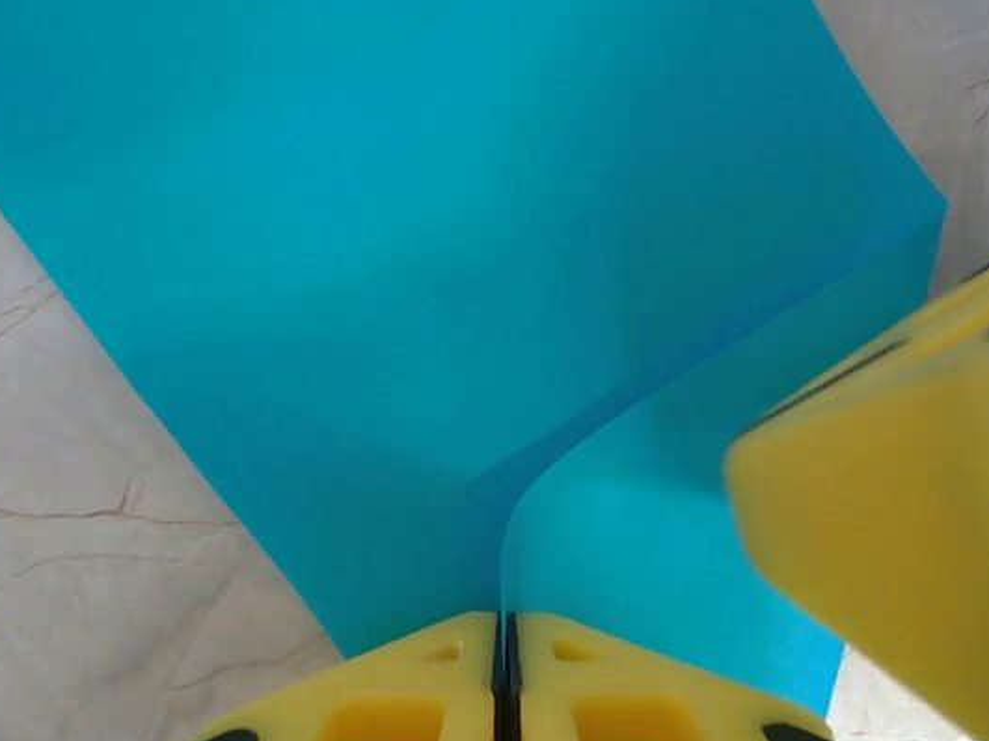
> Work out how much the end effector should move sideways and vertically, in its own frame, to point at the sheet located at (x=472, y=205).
left: 0.2 inches, up: 2.0 inches
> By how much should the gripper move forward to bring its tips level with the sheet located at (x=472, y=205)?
0.9 inches
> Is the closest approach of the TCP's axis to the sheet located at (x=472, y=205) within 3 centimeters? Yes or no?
no
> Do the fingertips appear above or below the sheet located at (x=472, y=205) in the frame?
below
